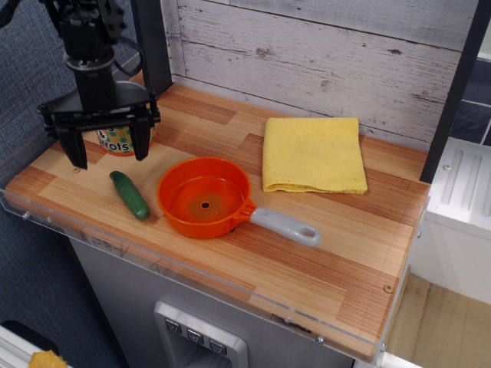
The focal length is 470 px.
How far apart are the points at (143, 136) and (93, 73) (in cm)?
7.7
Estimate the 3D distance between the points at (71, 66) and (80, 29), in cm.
3.1
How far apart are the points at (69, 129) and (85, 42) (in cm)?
8.5
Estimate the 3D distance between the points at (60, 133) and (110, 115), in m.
0.05
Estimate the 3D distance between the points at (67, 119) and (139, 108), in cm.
6.2
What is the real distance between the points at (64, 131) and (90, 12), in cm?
10.5
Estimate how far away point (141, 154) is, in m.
0.45
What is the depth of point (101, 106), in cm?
40.0
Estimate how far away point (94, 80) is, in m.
0.38
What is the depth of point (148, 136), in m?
0.43
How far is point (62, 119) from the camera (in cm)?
40.5
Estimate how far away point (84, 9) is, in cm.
35.9
